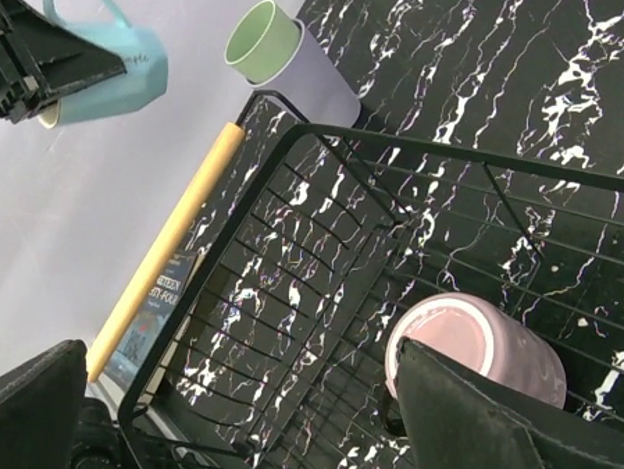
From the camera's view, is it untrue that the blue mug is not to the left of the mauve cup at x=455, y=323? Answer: Yes.
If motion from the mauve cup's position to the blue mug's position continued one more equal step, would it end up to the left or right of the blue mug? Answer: Left.
